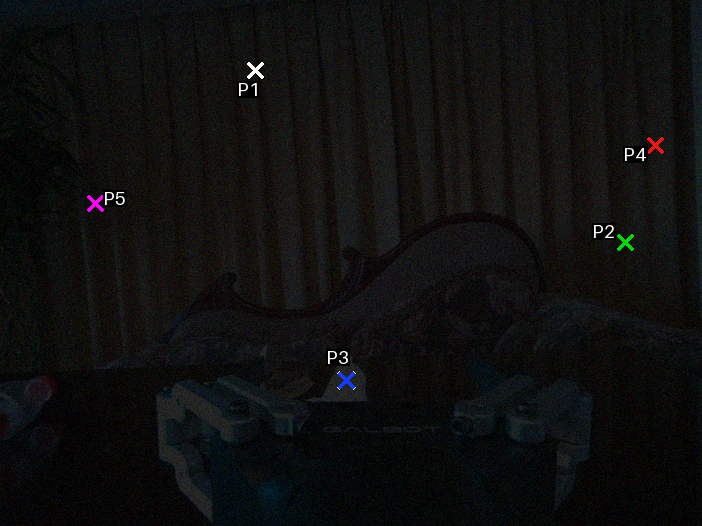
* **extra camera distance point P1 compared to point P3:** 1.95 meters.
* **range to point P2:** 2.31 meters.
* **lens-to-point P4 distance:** 2.26 meters.
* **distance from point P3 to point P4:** 2.55 meters.
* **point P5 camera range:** 2.51 meters.
